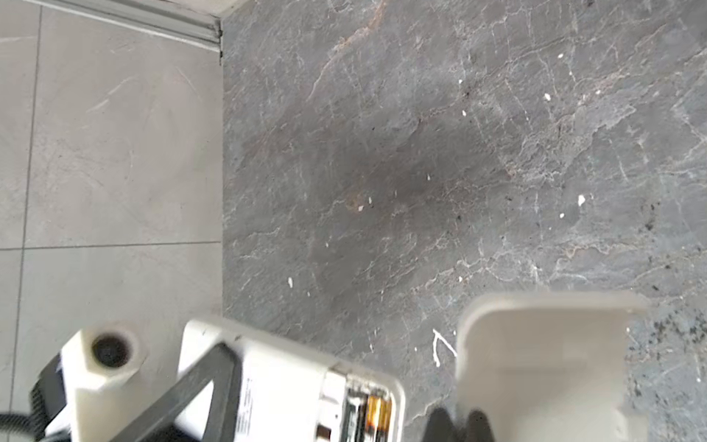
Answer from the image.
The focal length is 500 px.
**Question:** I want the one farther from the camera, the remote control at (292, 412) or the battery cover at (549, 397).
A) the remote control B) the battery cover
**Answer:** A

**Question:** Between the spot at pixel (103, 415) and the spot at pixel (163, 107), what's closest to the camera?
A) the spot at pixel (163, 107) B) the spot at pixel (103, 415)
**Answer:** B

**Question:** Which is the far one, the spot at pixel (533, 280) or the spot at pixel (700, 300)?
A) the spot at pixel (533, 280) B) the spot at pixel (700, 300)
**Answer:** A

**Question:** In this image, which is closer: the spot at pixel (414, 315) or the spot at pixel (621, 286)?
A) the spot at pixel (621, 286) B) the spot at pixel (414, 315)
**Answer:** A

**Question:** What's the range from the camera to the spot at pixel (21, 295)?
A) 30.5 cm B) 62.7 cm C) 21.3 cm D) 43.7 cm
**Answer:** B

**Question:** What is the true 3D distance from the remote control at (292, 412) to the battery cover at (549, 397)?
A) 34.6 cm B) 17.2 cm
**Answer:** B

**Question:** How far do you reckon the spot at pixel (700, 300) is from the spot at pixel (163, 107)?
A) 114.0 cm B) 67.8 cm C) 24.0 cm D) 40.4 cm
**Answer:** B

